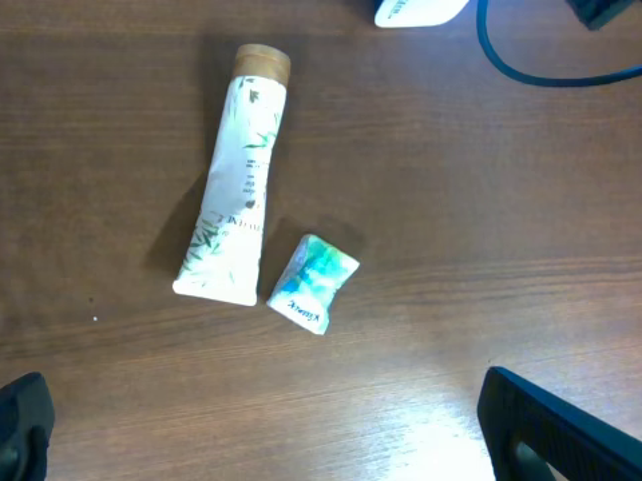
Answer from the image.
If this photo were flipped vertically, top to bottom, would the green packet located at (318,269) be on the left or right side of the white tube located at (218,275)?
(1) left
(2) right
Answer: 2
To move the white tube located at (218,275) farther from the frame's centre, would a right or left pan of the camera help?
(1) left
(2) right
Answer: 2
